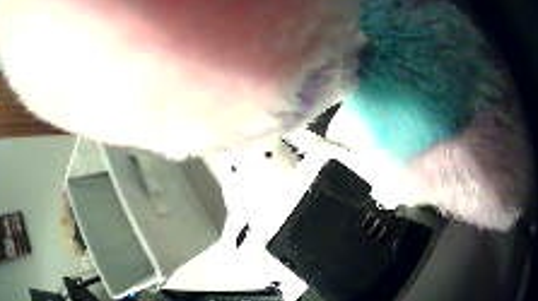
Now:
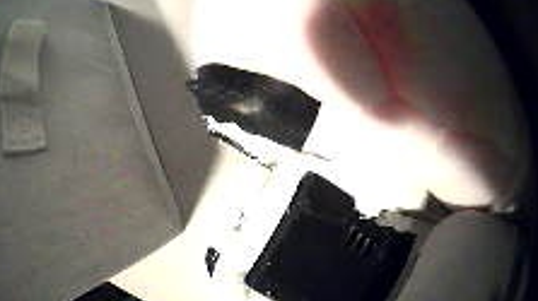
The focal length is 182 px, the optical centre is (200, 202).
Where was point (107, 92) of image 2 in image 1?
[179, 185]
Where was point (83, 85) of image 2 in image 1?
[170, 184]
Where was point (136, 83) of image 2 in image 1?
[186, 176]
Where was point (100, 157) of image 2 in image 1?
[186, 212]
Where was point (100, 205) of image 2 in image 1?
[190, 229]
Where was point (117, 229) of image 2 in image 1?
[197, 237]
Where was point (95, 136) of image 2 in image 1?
[182, 204]
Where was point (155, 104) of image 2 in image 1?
[198, 187]
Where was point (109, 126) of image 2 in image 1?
[185, 200]
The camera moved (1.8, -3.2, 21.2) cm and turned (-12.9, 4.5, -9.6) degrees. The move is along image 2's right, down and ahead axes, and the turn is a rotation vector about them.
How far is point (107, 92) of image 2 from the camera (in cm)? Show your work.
Same point in image 1: (179, 185)
Lens distortion: too large to triangulate
Depth ≈ 12.1 cm
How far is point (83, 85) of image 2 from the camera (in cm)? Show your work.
Same point in image 1: (170, 184)
Lens distortion: too large to triangulate
Depth ≈ 10.6 cm
